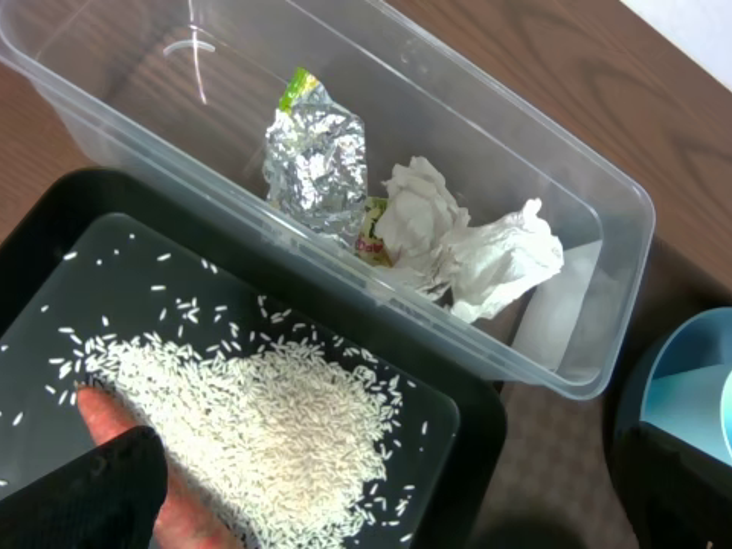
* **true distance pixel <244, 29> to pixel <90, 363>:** 21.6 cm
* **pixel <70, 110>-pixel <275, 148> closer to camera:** pixel <70, 110>
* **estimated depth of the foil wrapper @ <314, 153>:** 28.9 cm
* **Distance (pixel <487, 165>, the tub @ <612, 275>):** 9.9 cm
